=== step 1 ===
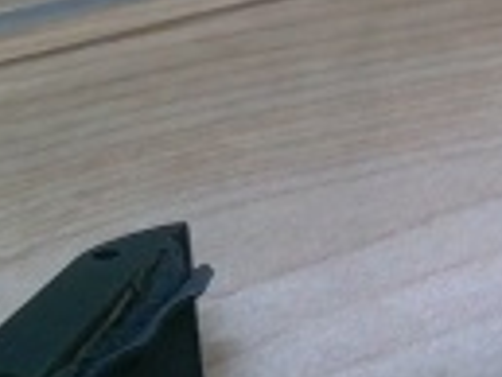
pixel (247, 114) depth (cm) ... 12.3
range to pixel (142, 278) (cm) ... 8.4
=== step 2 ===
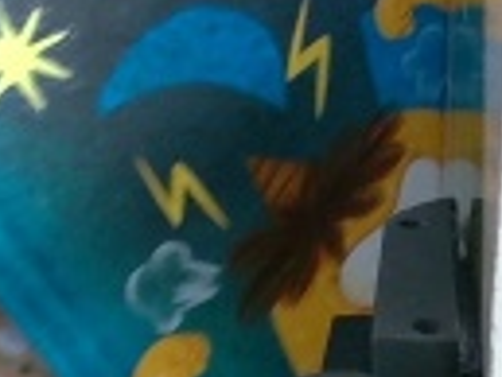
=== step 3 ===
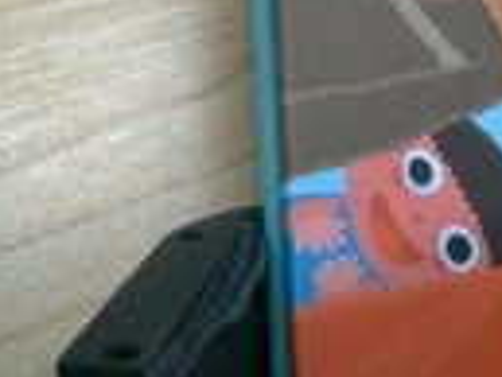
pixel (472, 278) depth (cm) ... 9.4
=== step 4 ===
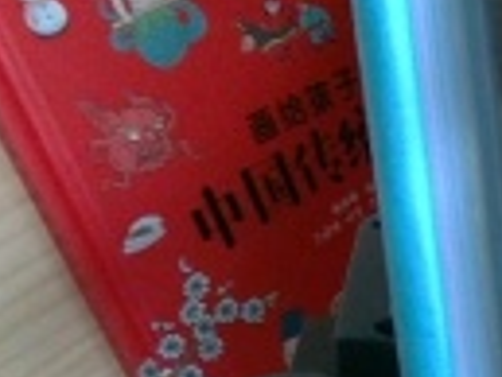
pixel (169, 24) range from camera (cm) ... 23.5
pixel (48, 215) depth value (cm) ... 22.1
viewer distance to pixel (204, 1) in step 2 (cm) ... 16.2
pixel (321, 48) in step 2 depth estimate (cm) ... 17.1
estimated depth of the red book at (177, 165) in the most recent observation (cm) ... 23.4
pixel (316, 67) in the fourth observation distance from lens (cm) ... 25.9
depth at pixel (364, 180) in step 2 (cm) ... 17.7
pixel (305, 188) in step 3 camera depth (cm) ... 9.3
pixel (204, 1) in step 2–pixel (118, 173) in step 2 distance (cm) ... 3.5
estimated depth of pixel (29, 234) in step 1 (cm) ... 11.6
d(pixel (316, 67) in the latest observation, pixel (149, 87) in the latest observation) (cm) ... 5.5
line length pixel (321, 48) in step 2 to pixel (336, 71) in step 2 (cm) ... 0.6
